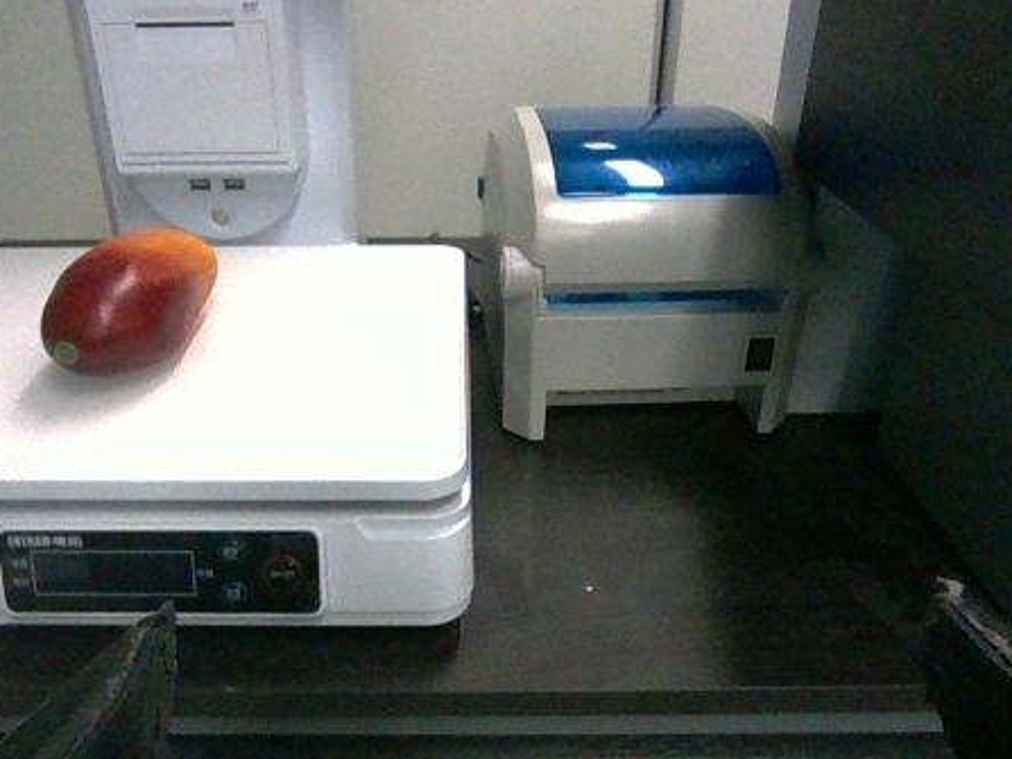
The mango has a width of 73 millimeters.
